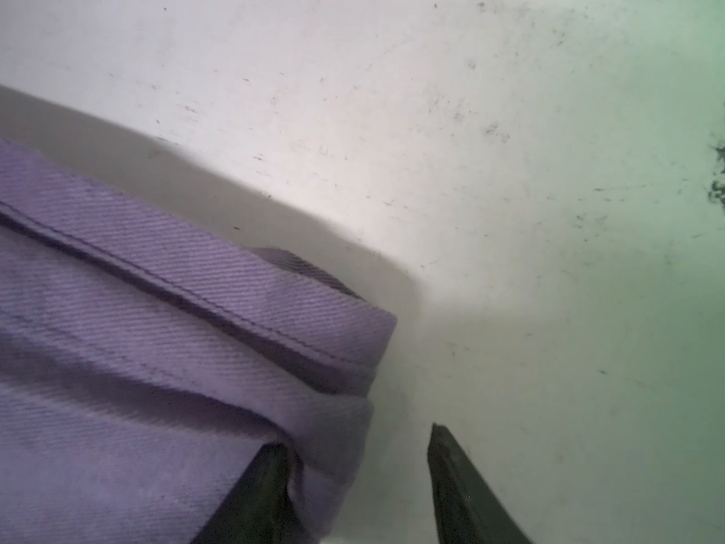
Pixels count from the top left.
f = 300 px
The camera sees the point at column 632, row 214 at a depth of 12 cm.
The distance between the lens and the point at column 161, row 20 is 12 cm.
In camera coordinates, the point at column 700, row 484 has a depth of 11 cm.
